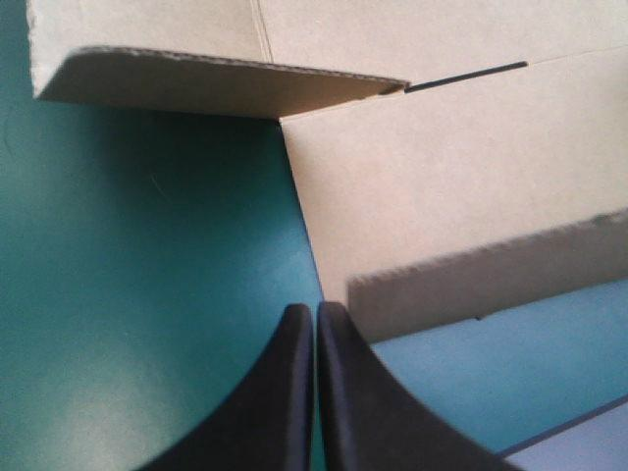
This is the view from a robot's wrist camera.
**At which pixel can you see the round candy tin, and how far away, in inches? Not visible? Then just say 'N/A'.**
N/A

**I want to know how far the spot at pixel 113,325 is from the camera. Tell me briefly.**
8.0 inches from the camera.

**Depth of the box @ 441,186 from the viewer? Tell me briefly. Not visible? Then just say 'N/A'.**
I'd say 8.4 inches.

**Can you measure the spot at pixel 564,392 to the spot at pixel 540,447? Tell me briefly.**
Looks like 0.9 inches.

